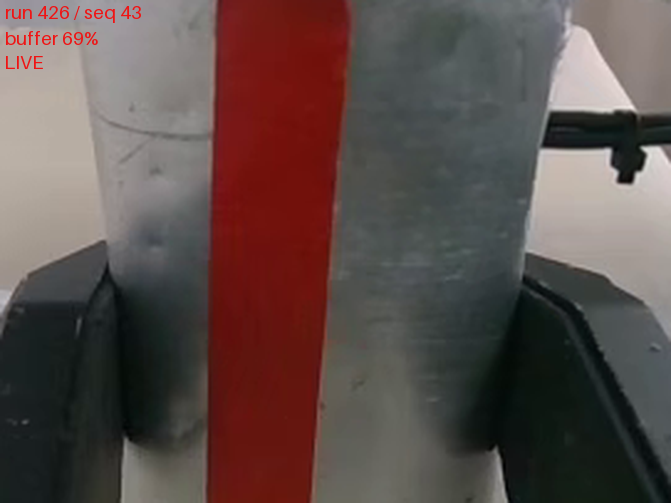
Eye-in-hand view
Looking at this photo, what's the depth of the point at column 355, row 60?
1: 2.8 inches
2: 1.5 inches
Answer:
1
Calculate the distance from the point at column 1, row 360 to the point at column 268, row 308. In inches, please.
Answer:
0.8 inches
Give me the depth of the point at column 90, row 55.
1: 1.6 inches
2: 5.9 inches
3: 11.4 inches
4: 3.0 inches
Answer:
4
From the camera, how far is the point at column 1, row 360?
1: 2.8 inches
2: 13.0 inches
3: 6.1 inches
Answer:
1
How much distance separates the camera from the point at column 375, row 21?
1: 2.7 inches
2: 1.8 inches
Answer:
1
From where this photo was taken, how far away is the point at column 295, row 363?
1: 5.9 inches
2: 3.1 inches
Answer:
2
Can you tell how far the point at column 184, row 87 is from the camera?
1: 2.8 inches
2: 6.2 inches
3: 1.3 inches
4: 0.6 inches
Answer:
1
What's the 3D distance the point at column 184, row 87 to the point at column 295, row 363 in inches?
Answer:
0.9 inches
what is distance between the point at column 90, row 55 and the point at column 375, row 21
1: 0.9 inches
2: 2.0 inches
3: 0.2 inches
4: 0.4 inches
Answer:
1
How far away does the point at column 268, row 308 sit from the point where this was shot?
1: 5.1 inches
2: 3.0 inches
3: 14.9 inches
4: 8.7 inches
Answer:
2
